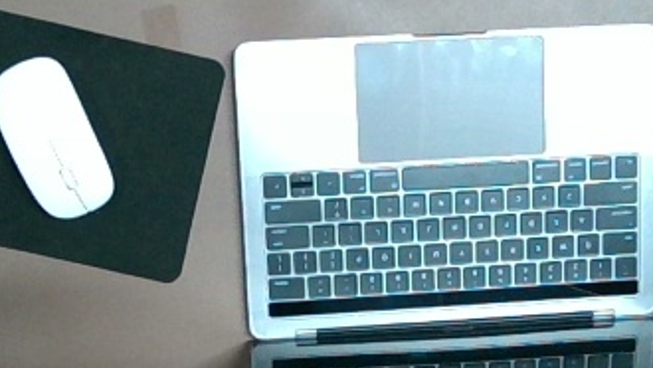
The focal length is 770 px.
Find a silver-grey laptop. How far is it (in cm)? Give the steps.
Position in the image: (438, 181)
Edge pixels: (445, 36), (458, 325)
Span in pixels = √((458 - 445)² + (325 - 36)²) = 289 px
True span ≈ 20.7 cm
Distance = focal length × true span / span in pixels = 770 × 20.7 / 289 = 55.2 cm
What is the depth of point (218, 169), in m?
0.546
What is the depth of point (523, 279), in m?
0.557
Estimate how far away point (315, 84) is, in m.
0.536
